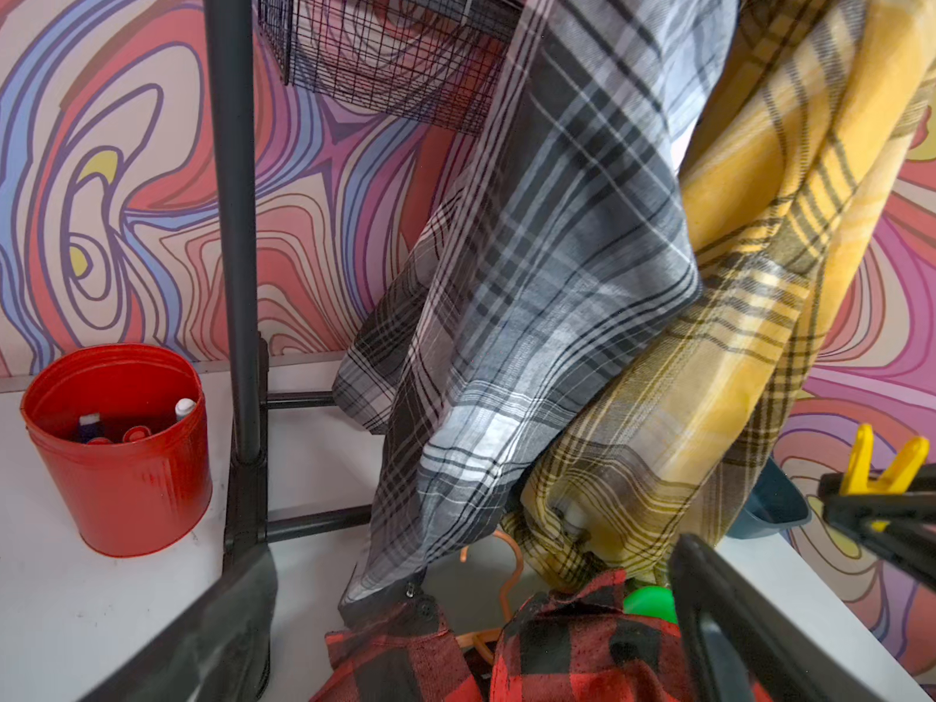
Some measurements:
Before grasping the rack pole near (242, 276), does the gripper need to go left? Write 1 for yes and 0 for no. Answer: 1
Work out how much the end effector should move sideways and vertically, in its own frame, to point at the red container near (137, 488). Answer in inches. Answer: Left by 9.8 inches, then down by 5.6 inches
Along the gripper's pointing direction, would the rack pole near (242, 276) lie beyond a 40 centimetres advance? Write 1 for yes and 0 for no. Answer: 0
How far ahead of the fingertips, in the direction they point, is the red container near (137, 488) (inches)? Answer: 6.5 inches
